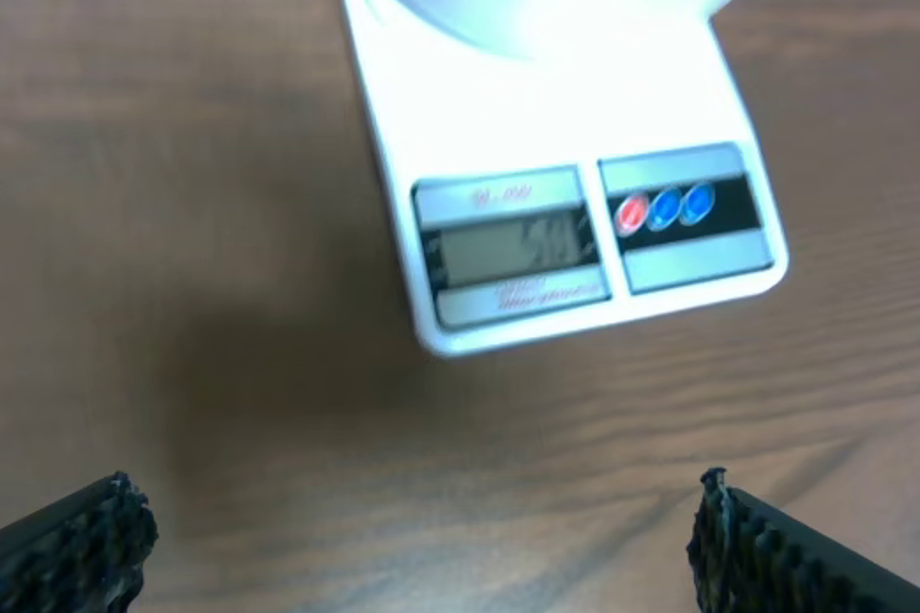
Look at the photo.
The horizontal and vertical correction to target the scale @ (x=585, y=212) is 6.0cm to the right and 1.2cm up.
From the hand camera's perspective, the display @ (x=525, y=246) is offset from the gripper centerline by 0.3cm up.
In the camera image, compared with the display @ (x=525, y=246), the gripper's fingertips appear lower.
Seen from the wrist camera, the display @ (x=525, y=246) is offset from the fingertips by 3.7cm to the right.
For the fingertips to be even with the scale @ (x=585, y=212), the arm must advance 14.1cm.
